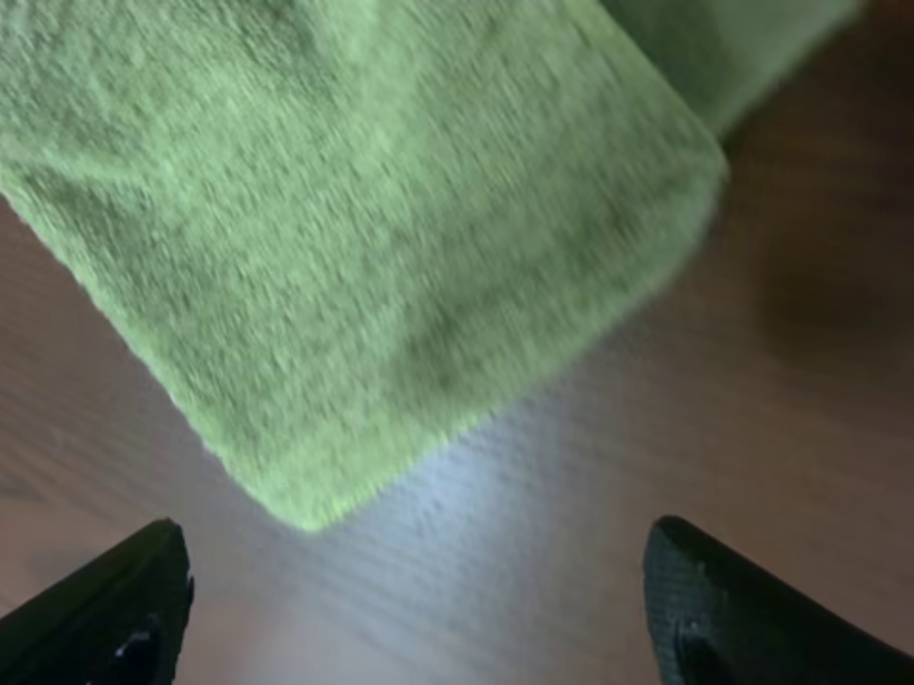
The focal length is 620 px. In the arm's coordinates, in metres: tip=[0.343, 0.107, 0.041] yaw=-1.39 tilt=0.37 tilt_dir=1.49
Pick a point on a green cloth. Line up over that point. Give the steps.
Green cloth: pixel (360, 193)
Spot straight below the gripper: (492, 417)
Error right in the image ≈ -0.031 m
Error up in the image ≈ 0.049 m
Image right, in the arm's axes = (cos(yaw), sin(yaw)) = (cos(-1.39), sin(-1.39)) = (0.180, -0.984)
Image up, in the arm's axes = (-sin(yaw), cos(yaw)) = (0.984, 0.180)
Move = error right * image right + error up * image up = -0.031 * (0.180, -0.984) + 0.049 * (0.984, 0.180) = (0.043, 0.039) m
Goal = tip + move = (0.343, 0.107) + (0.043, 0.039) = (0.386, 0.146) m
Length of the move = sqrt(0.043^2 + 0.039^2) = 0.058 m
Lined up before the move (within 0.02 m)? 0.058 >= 0.02, so no
